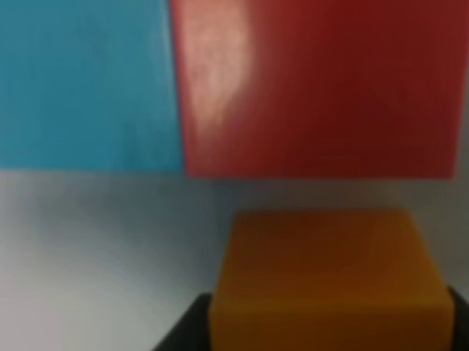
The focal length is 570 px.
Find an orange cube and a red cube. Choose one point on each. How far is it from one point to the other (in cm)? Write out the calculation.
Orange cube: pixel (329, 300), depth: about 9.5 cm
Red cube: pixel (323, 62), depth: about 7.9 cm
Gap across the image: about 3.7 cm
Depth gap = 9.5 - 7.9 = 1.6 cm
Straight-line distance = sqrt(gap across the image^2 + depth gap^2) = sqrt(3.7^2 + 1.6^2) = 4.0 cm
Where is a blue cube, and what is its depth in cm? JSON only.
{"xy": [85, 53], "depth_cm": 8.1}
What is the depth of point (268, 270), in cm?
10.5
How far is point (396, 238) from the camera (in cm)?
11.7
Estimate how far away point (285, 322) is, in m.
0.095
